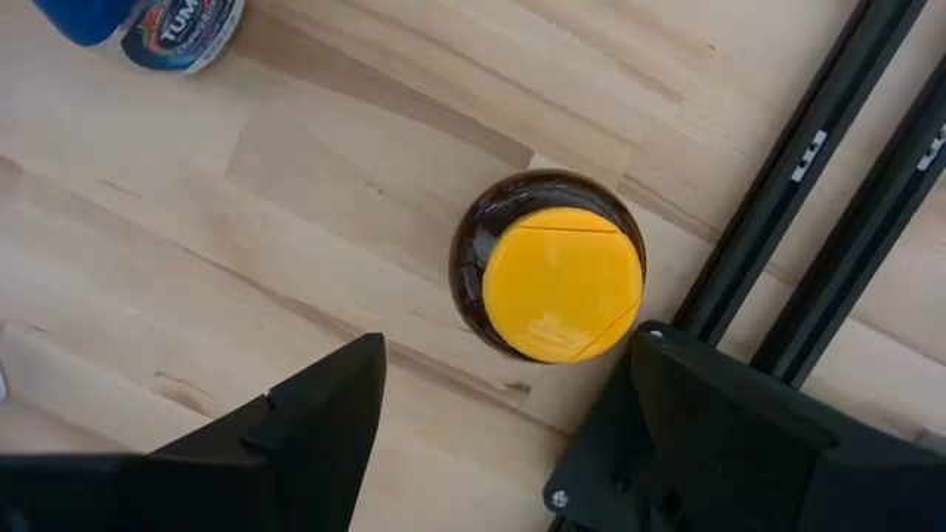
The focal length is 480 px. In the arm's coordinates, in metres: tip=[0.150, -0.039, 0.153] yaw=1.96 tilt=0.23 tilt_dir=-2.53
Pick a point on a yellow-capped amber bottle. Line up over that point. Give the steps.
Yellow-capped amber bottle: at (550, 274)
Going straight down, the gripper lands at: (511, 313)
Gap right in the image ≈ 0.011 m
Gap up in the image ≈ 0.012 m
Image right, in the arm's axes = (cos(yaw), sin(yaw)) = (cos(1.96), sin(1.96)) = (-0.379, 0.925)
Image up, in the arm's axes = (-sin(yaw), cos(yaw)) = (-0.925, -0.379)
Move = gap right · image right + gap up · image up = 0.011 · (-0.379, 0.925) + 0.012 · (-0.925, -0.379) = (-0.015, 0.006) m
Goal = tip + move = (0.150, -0.039) + (-0.015, 0.006) = (0.135, -0.033) m
Distance to move = √((-0.015)² + 0.006²) = 0.016 m
Lined up before moving (within 0.02 m)? 0.016 < 0.02, so yes
